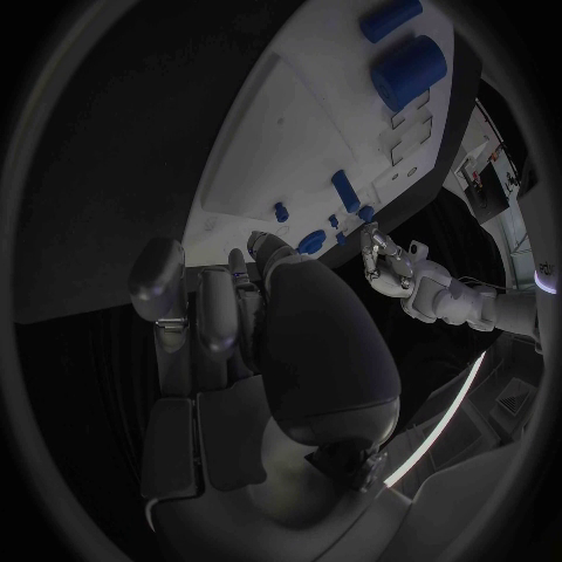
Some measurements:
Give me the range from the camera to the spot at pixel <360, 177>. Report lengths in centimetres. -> about 20.0 centimetres
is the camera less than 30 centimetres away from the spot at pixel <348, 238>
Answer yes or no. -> no
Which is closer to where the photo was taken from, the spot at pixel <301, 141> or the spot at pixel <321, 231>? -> the spot at pixel <301, 141>
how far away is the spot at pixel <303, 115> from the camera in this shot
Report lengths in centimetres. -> about 9.3 centimetres
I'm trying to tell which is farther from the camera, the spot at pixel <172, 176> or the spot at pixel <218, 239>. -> the spot at pixel <218, 239>
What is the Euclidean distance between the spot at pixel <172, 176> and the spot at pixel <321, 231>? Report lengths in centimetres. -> about 27.2 centimetres
